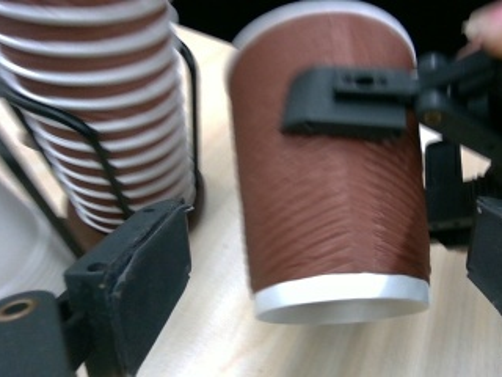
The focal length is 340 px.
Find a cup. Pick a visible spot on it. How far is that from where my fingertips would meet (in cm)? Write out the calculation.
Where the fingertips would meet: at (331, 211), depth ≈ 11.4 cm
Cup: at (333, 198), depth ≈ 11.2 cm
Ahead = object depth − fingertip depth = 11.2 − 11.4 = -0.2 cm
Right of the fingertips ≈ 0.0 cm
Down from the fingertips ≈ -0.4 cm
Total distance = √(ahead² + right² + down²) = √((-0.2)² + 0.0² + (-0.4)²) = 0.4 cm
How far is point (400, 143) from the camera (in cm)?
12.2
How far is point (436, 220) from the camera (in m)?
0.16
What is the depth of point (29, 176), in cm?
15.4
